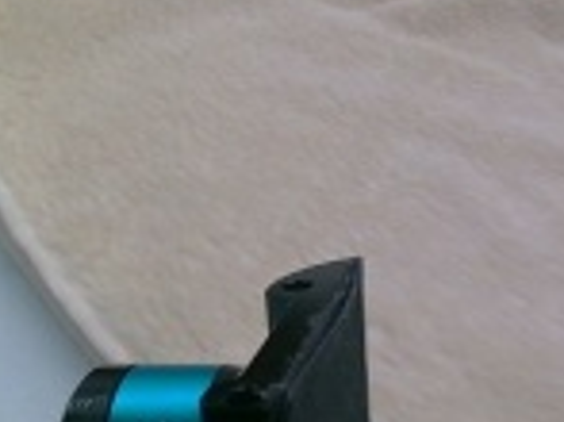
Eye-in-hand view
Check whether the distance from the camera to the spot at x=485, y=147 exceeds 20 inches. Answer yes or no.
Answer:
No.
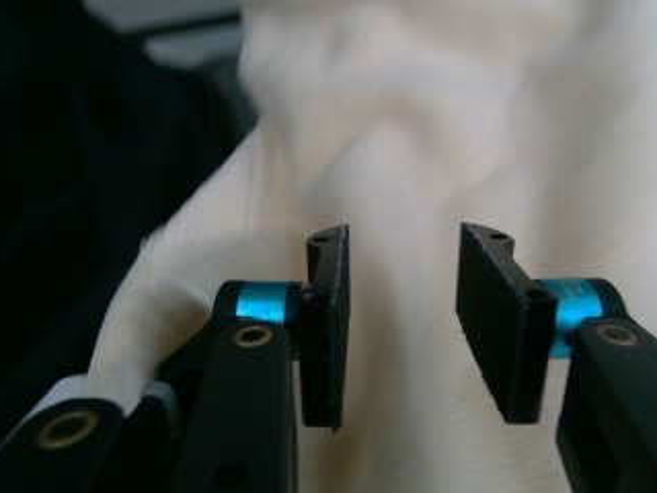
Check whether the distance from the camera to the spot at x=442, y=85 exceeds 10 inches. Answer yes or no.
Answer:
No.
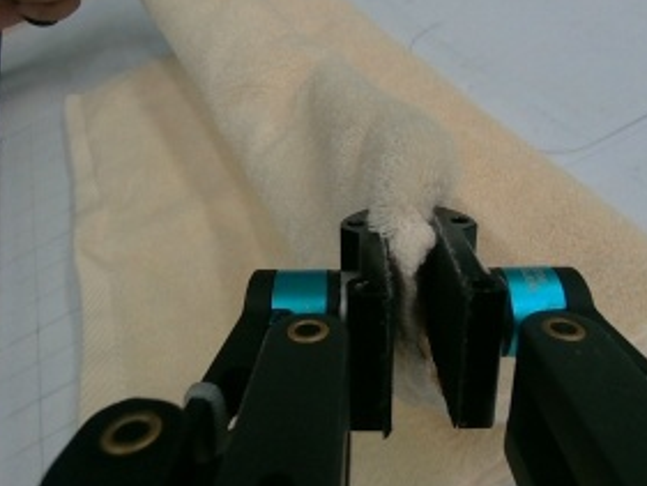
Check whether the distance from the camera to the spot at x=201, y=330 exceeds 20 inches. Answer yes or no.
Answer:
No.
